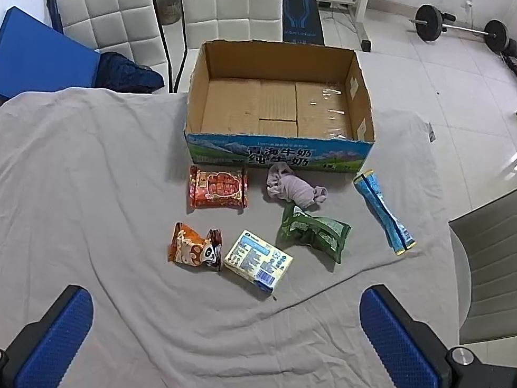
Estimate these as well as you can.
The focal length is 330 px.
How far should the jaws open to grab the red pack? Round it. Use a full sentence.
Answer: The red pack is approximately 7 cm in width.
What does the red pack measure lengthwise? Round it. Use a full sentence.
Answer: In the real world, the longest dimension of the red pack is about 11 cm.
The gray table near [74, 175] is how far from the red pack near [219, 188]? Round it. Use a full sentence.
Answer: The actual distance between the red pack and the gray table is close to 32 cm.
